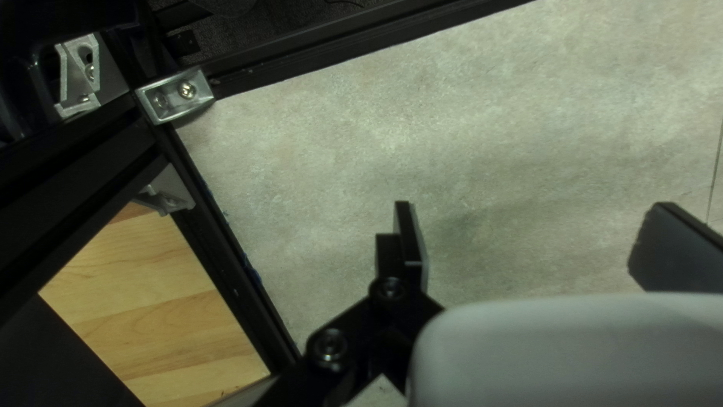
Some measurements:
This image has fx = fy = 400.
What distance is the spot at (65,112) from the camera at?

17.8 cm

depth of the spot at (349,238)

27.1 cm

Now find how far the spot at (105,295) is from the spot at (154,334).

4.9 cm

